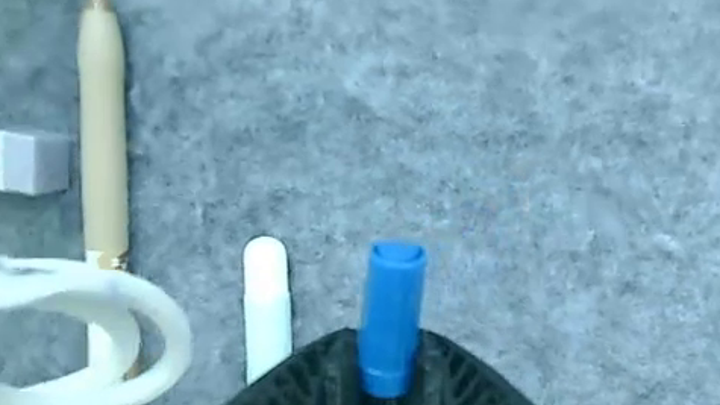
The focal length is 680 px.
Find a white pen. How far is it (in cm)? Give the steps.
Position in the image: (267, 298)
Endpoints: (244, 310), (291, 308)
Size in pixels = √((291 − 244)² + (310 − 308)²) = 47 px
Physical size ≈ 1.2 cm
Depth = focal length × physical size / size in pixels = 680 × 1.2 / 47 = 17.4 cm
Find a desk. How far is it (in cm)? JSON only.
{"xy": [651, 85], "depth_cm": 16.7}
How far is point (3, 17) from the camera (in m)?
0.187
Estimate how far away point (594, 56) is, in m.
0.168
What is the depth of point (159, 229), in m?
0.190
